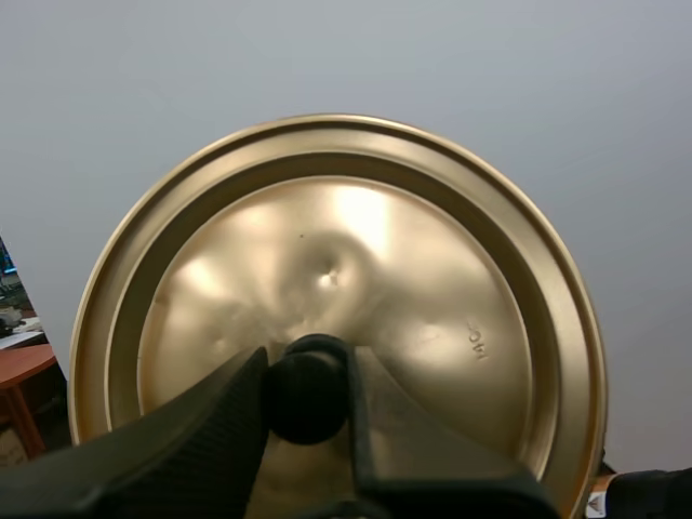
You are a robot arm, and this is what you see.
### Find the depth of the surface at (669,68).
428 millimeters

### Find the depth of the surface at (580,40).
427 millimeters

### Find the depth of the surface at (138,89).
453 millimeters

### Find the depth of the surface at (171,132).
462 millimeters

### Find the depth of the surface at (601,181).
455 millimeters

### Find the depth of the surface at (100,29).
438 millimeters

